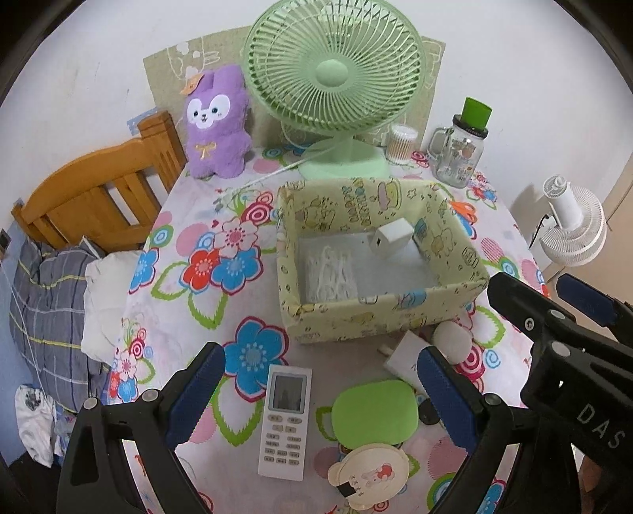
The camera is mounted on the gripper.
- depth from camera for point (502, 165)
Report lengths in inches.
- 19.9in
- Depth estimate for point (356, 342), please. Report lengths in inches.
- 10.4in
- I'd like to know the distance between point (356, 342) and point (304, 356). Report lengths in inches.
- 2.4in
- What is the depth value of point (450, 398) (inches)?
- 2.8in
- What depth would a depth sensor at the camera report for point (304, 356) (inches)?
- 10.1in
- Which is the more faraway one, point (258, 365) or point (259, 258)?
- Point (259, 258)
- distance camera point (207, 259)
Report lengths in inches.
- 12.7in
